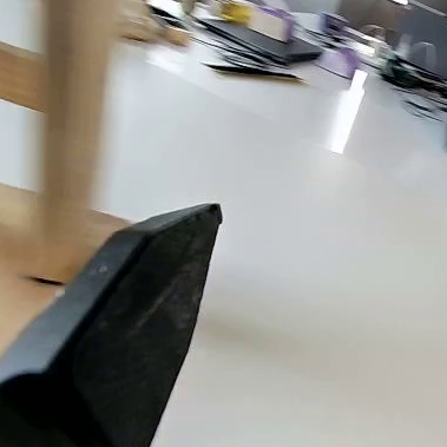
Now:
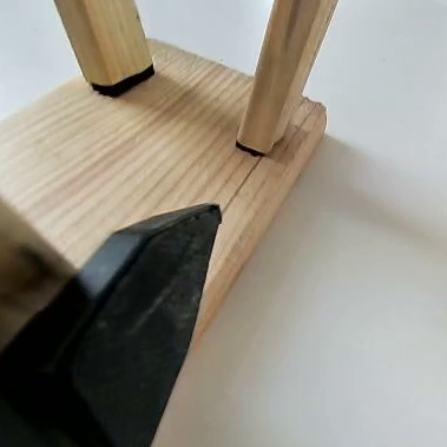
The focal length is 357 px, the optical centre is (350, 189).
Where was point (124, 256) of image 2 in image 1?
on the gripper
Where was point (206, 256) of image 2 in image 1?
on the gripper
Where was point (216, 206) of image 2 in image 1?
on the gripper
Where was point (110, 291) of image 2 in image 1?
on the gripper
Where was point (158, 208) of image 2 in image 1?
out of view
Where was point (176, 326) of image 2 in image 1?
on the gripper
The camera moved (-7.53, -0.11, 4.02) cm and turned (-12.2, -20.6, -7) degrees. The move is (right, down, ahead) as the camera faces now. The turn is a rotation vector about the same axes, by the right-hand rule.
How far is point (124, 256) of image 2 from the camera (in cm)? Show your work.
In image 1: it moves with the camera, so can't triangulate
Depth by eye ≈ 6.3 cm
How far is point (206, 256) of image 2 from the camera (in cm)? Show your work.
In image 1: it moves with the camera, so can't triangulate
Depth by eye ≈ 9.5 cm
